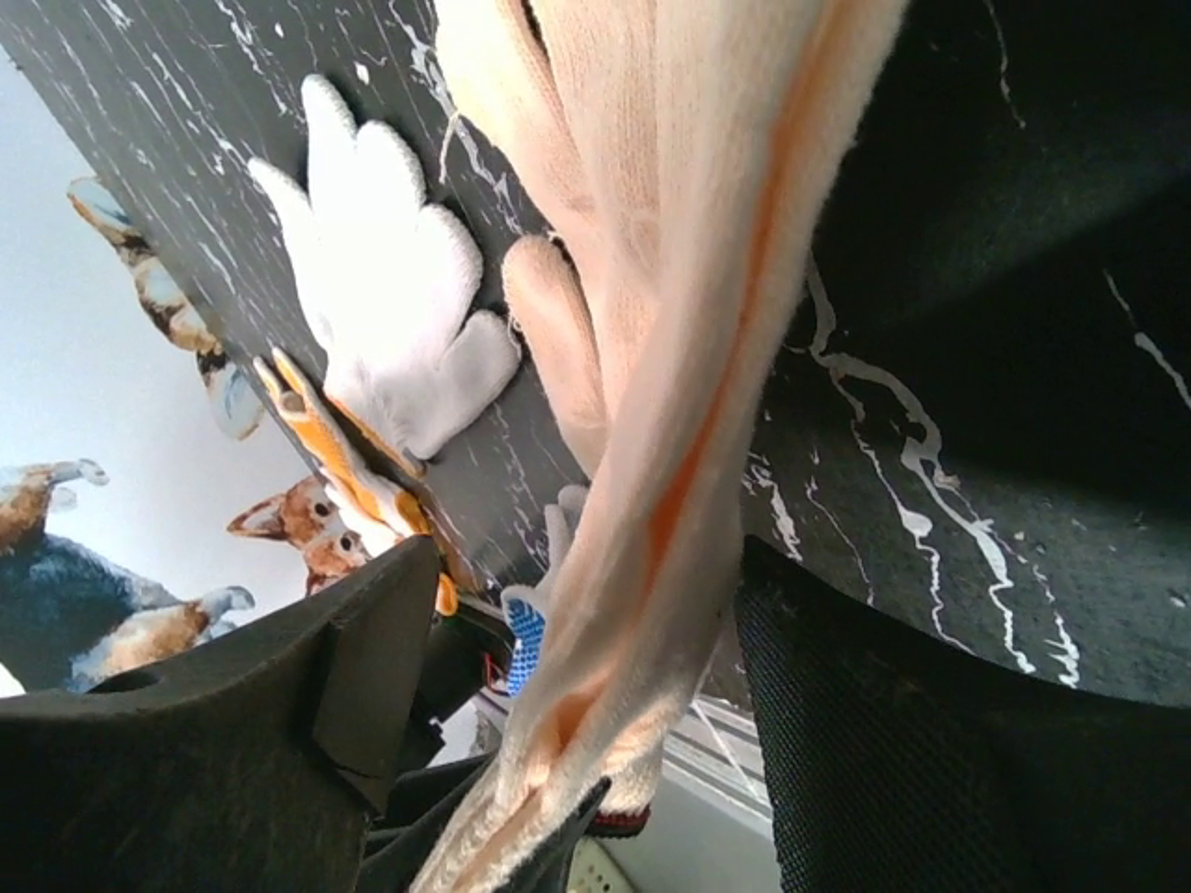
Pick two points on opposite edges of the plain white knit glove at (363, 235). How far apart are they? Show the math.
True size ≈ 13.6 cm
Edge pixels: (301, 91), (450, 438)
Size in pixels = √((450 - 301)² + (438 - 91)²) = 378 px
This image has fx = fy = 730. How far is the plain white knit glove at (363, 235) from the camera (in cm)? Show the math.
Distance = focal length · true size / size in pixels = 730 · 13.6 / 378 = 26.3 cm
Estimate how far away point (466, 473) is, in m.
0.367
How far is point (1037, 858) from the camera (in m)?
0.054
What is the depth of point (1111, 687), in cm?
14.0
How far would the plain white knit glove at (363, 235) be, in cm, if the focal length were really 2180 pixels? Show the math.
Distance = focal length · true size / size in pixels = 2180 · 13.6 / 378 = 78.4 cm
